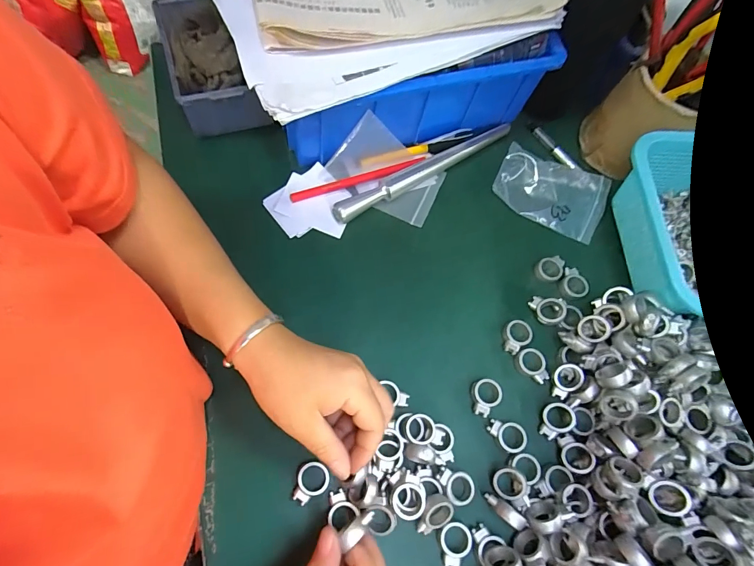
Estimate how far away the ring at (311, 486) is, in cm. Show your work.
Edge pixels: (304, 463), (303, 506)
Physical span ≈ 3.5 cm
Span in the image = √((304 − 303)² + (506 − 463)²) = 43 px
Focal length ≈ 360 px
Distance from the camera = focal length × physical span / span in the image = 360 × 3.5 / 43 = 29.3 cm
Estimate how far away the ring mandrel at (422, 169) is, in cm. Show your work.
Edge pixels: (333, 217), (509, 131)
Physical span ≈ 21.3 cm
Span in the image = √((509 − 333)² + (217 − 131)²) = 196 px
Distance from the camera = focal length × physical span / span in the image = 360 × 21.3 / 196 = 39.1 cm
